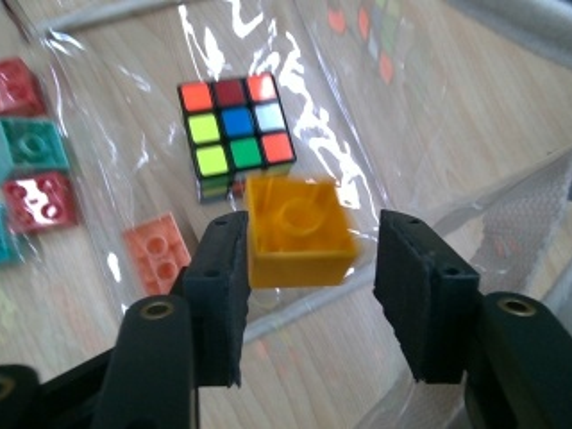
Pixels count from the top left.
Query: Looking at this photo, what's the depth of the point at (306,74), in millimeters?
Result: roughly 292mm
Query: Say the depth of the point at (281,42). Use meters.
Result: roughly 0.294m
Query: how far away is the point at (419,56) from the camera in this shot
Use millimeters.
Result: roughly 314mm
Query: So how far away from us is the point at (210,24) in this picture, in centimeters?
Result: roughly 28.7cm
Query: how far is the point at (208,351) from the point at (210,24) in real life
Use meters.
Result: roughly 0.275m
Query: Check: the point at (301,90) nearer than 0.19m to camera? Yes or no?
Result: no
